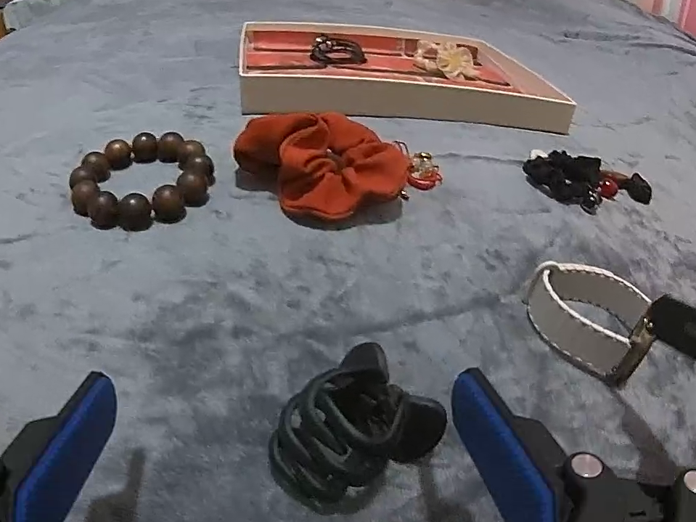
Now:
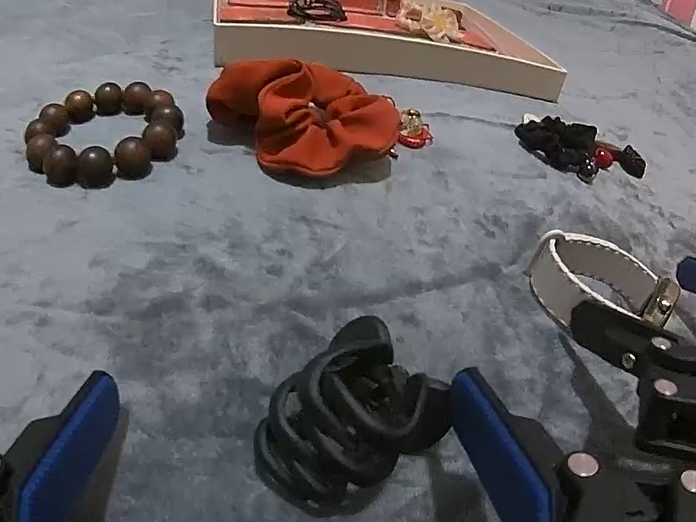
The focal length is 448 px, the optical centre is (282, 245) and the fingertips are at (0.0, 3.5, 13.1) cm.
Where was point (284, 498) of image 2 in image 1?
[293, 496]
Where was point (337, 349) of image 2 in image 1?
[334, 371]
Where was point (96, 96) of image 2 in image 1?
[133, 145]
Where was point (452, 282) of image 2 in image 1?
[452, 312]
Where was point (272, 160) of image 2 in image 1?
[293, 206]
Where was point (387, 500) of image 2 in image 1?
[385, 501]
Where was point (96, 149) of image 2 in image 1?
[136, 196]
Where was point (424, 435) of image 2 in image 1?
[410, 447]
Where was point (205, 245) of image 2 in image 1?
[233, 282]
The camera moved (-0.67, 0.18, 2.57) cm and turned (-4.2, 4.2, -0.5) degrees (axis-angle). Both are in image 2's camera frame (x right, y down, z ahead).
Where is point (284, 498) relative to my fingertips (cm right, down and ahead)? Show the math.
In image 1: (293, 496)
Lens distortion: significant, but it mostly cancels in the depth
Without the rotation = (293, 496) rotated by (4.2, -4.2, 0.5) degrees = (258, 455)
Parallax in y = 455 - 498 = -43 px
Pixels from centre = 455 - 245 = 210 px
Depth = (focal length * move down - pixels from centre * move ahead) / parallax = (448 * 0.18 - 210 * 2.57) / (-43) = (80.64 - 539.7) / (-43) = -459.06 / (-43) = 10.7 cm
Right of the camera ≈ 0.1 cm
Down from the camera ≈ 6.8 cm
Offset = (right, down, depth) - fingertips = (0.1, 6.8, 10.7) - (0.0, 3.5, 13.1) = (0.1, 3.3, -2.4) cm
Would the fingertips close on that exact spot? no
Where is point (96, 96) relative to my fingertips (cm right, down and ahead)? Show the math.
In image 1: (133, 145)
Lens distortion: too large to triangulate
Estimated depth ≈ 25.2 cm
Right of the camera ≈ -11.6 cm
Down from the camera ≈ -9.3 cm
Offset = (right, down, depth) - fingertips = (-11.6, -9.3, 25.2) - (0.0, 3.5, 13.1) = (-11.6, -12.8, 12.1) cm
Would the fingertips close on that exact spot? no
